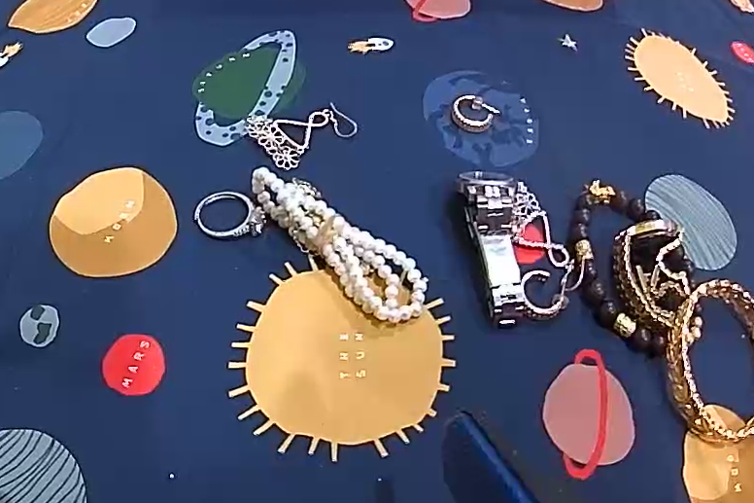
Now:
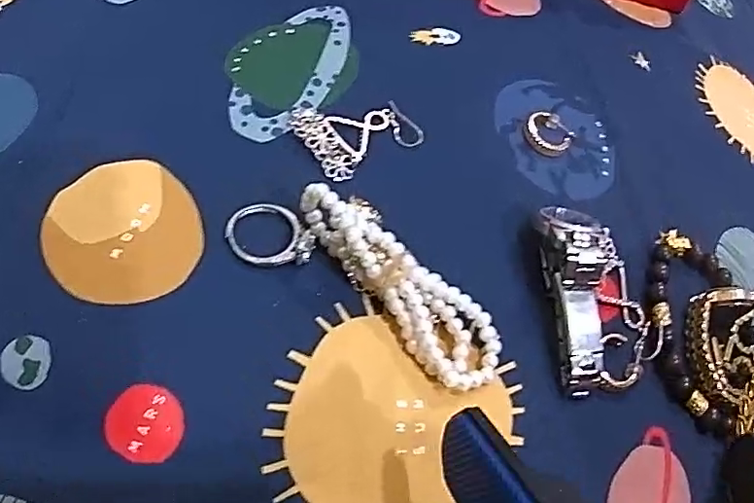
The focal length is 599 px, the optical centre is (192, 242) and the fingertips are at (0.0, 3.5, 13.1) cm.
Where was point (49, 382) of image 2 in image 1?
[58, 339]
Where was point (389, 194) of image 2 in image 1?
[330, 176]
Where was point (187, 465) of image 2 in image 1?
[168, 394]
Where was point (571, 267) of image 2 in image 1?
[482, 214]
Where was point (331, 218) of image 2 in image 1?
[276, 196]
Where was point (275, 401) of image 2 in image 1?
[237, 340]
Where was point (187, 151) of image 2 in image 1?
[162, 157]
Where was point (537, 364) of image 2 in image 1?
[465, 300]
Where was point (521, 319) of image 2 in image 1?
[449, 265]
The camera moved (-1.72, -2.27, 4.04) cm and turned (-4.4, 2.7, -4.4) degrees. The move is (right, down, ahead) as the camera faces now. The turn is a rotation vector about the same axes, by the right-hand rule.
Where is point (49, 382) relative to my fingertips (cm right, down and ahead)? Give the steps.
Match in image 1: (58, 339)
Lens distortion: small
Corrected for the turn = (58, 339) rotated by (4.4, -2.7, 4.4) degrees = (24, 282)
Shift in y = 282 - 382 = -100 px
Pixels from centre = 282 - 242 = 40 px
Depth = (focal length · move down - pixels from centre · move ahead) / shift = (599 · (-2.27) - 40 · 4.04) / (-100) = (-1359.73 - 161.6) / (-100) = -1521.33 / (-100) = 15.2 cm
Right of the camera ≈ -3.8 cm
Down from the camera ≈ 3.7 cm
From the fingertips = (right, down, depth) - fingertips = (-3.8, 3.7, 15.2) - (0.0, 3.5, 13.1) = (-3.8, 0.2, 2.1) cm
Would closing now pinch that exact spot? no
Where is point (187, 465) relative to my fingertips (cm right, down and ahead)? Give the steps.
Match in image 1: (168, 394)
Lens distortion: small
Corrected for the turn = (168, 394) rotated by (4.4, -2.7, 4.4) degrees = (131, 343)
Shift in y = 343 - 465 = -122 px
Pixels from centre = 343 - 242 = 101 px
Depth = (focal length · move down - pixels from centre · move ahead) / shift = (599 · (-2.27) - 101 · 4.04) / (-122) = (-1359.73 - 408.04) / (-122) = -1767.77 / (-122) = 14.5 cm
Right of the camera ≈ -0.1 cm
Down from the camera ≈ 5.7 cm
From the fingertips = (right, down, depth) - fingertips = (-0.1, 5.7, 14.5) - (0.0, 3.5, 13.1) = (-0.1, 2.2, 1.4) cm
Would closing now pinch that exact spot? no
